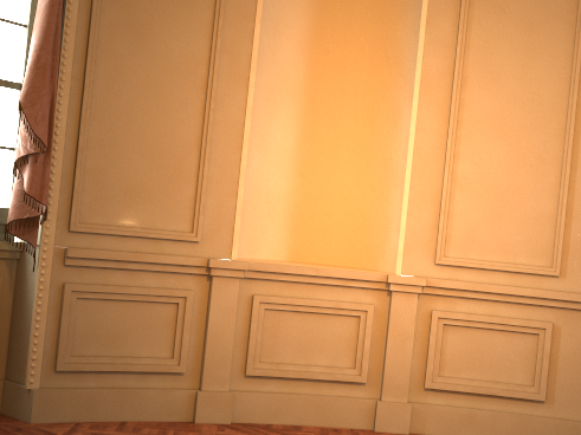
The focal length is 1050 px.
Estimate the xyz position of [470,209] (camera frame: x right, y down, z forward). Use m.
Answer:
(1.02, -0.04, 5.91)

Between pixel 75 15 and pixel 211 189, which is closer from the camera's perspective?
pixel 75 15

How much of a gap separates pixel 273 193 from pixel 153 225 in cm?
89

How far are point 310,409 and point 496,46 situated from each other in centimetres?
231

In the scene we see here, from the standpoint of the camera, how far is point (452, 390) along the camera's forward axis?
5.88 metres

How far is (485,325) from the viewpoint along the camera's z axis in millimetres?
5869

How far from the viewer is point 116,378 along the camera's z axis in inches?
220

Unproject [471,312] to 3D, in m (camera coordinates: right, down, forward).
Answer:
(1.03, 0.54, 5.90)

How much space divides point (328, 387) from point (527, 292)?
4.07 ft

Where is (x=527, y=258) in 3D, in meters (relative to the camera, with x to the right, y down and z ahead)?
(1.34, 0.23, 5.85)

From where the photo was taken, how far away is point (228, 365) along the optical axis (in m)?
5.76

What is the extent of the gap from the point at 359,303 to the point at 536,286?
1.01 m

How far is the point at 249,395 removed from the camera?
5.80m

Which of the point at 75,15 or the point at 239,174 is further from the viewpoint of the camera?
the point at 239,174

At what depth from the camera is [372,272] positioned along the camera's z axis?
19.5 ft

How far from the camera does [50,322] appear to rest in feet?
17.8

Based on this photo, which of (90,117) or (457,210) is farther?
(457,210)

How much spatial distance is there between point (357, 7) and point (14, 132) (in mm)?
2152

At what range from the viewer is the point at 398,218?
6.00 meters

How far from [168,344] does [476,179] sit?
1.94 metres

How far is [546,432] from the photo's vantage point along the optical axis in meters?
5.77
